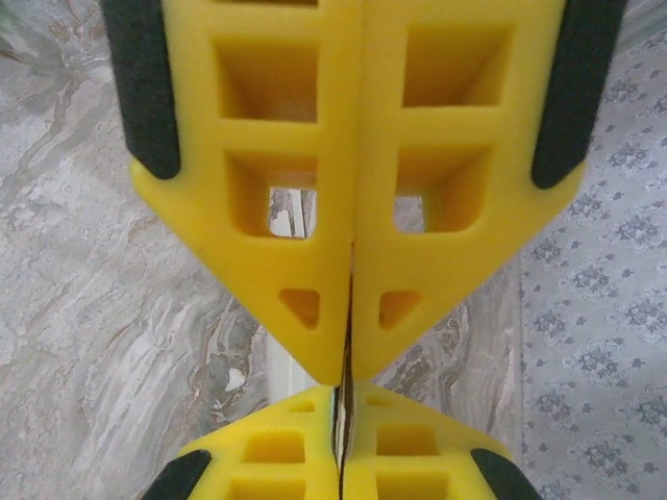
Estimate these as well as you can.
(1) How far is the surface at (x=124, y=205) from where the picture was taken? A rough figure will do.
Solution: Roughly 38 cm
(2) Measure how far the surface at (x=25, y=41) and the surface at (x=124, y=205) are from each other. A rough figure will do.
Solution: Roughly 17 cm
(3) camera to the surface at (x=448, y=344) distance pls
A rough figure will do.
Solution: Roughly 54 cm
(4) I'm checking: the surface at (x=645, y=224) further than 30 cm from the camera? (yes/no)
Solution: Yes
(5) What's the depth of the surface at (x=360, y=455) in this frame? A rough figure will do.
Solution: Roughly 6 cm
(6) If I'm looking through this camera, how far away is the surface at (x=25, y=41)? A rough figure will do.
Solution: Roughly 37 cm
